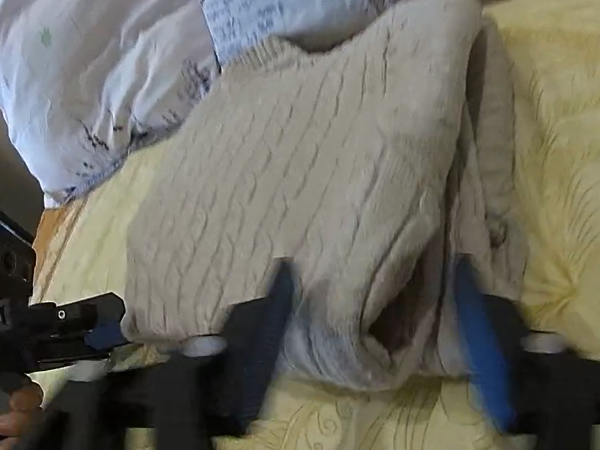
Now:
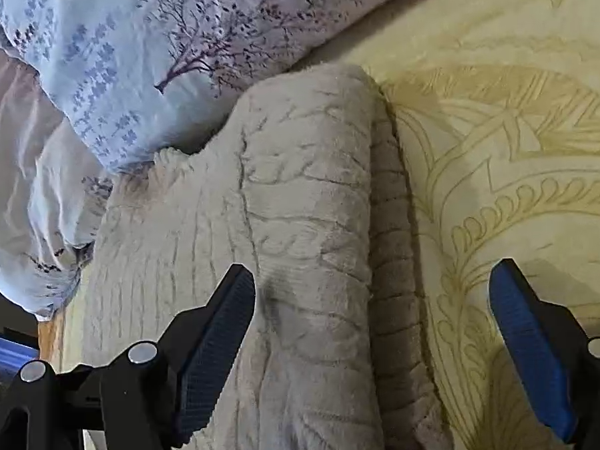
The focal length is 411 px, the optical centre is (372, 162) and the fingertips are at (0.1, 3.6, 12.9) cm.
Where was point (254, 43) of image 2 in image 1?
out of view
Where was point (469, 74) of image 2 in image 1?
[565, 33]
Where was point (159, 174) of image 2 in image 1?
[274, 65]
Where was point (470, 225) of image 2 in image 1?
[557, 108]
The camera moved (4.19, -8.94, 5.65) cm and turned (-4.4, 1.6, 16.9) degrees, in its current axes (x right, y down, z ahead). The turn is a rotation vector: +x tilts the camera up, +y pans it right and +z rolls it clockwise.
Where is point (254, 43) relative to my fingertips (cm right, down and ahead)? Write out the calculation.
Match in image 1: out of view, so can't triangulate
Estimated depth ≈ 20.7 cm
Right of the camera ≈ -6.3 cm
Down from the camera ≈ -6.4 cm
From the fingertips = (right, down, depth) − fingertips = (-6.3, -6.4, 20.7) − (0.1, 3.6, 12.9) = (-6.4, -10.0, 7.8) cm
If I closed now, would that point be between the fingertips? no
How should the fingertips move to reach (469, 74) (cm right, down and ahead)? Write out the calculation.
Match in image 1: (565, 33)
Lens distortion: too large to triangulate
Estimated depth ≈ 16.2 cm
Right of the camera ≈ 4.0 cm
Down from the camera ≈ -3.6 cm
From the fingertips = (right, down, depth) − fingertips = (4.0, -3.6, 16.2) − (0.1, 3.6, 12.9) = (3.9, -7.2, 3.3) cm
If I closed now, would that point be between the fingertips? no
